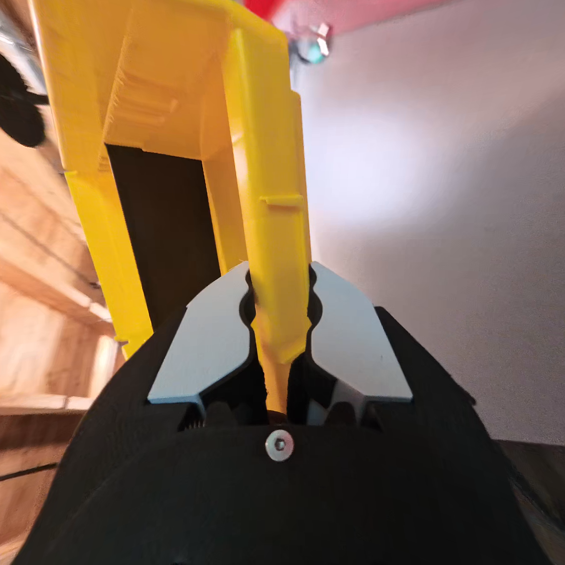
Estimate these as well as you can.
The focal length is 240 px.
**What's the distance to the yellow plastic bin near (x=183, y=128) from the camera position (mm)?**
164mm

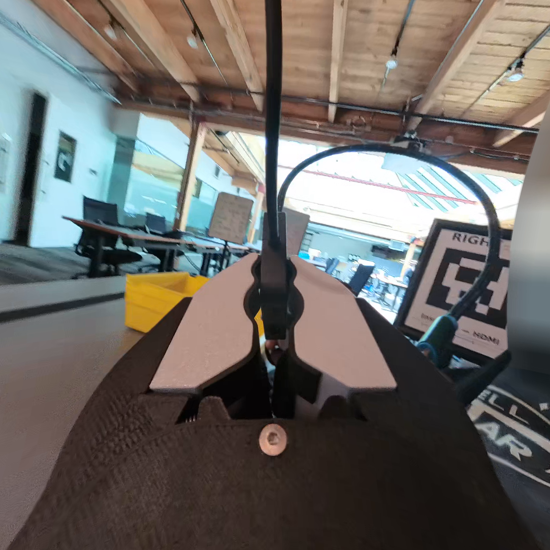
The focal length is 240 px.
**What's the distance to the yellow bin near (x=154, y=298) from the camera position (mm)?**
456mm

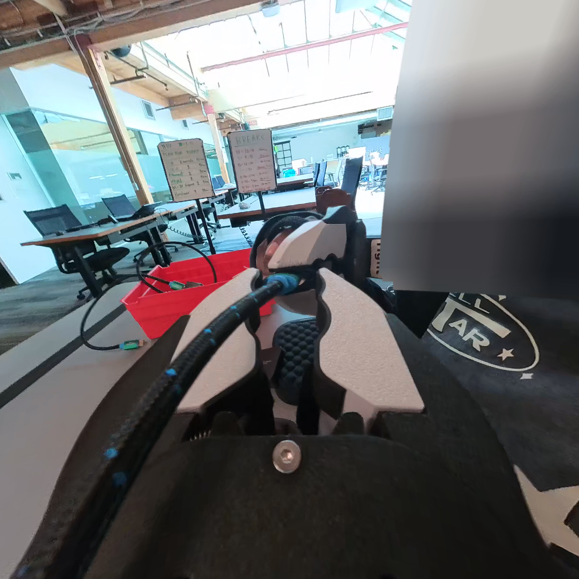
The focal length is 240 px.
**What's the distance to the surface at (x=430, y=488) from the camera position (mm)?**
45mm

